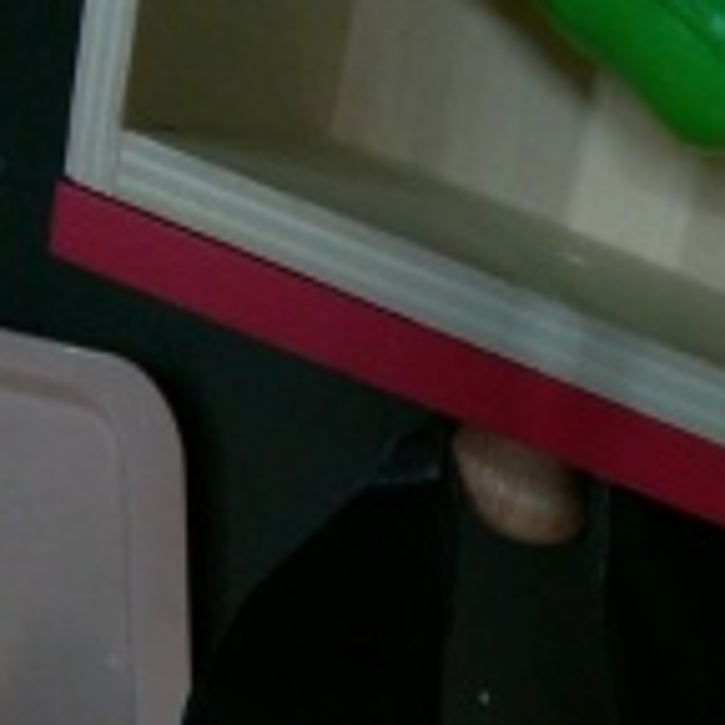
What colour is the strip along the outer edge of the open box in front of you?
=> The strip is a deep red.
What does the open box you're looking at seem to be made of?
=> It seems to be made of wood, with layered edges like plywood.
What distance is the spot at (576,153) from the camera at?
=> 14.4 cm
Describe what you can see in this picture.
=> A dim, blurry view shows the corner of an open box with a smooth green object in it, a pale pinkish item with a rounded corner at the left, and a small rounded tan object poking out below the box against a dark background.
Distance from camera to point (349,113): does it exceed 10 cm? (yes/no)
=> yes
